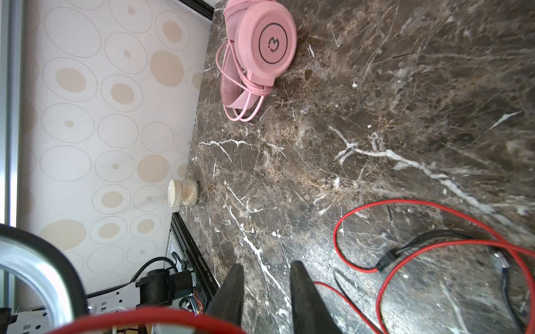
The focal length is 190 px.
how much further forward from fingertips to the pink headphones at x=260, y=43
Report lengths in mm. 269
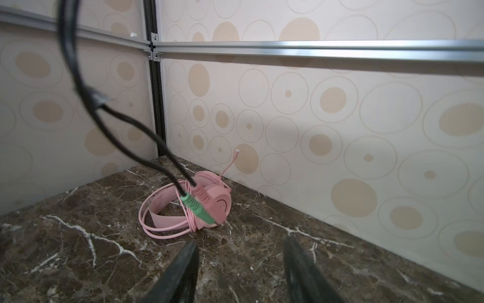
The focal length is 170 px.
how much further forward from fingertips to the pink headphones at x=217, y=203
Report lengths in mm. 255
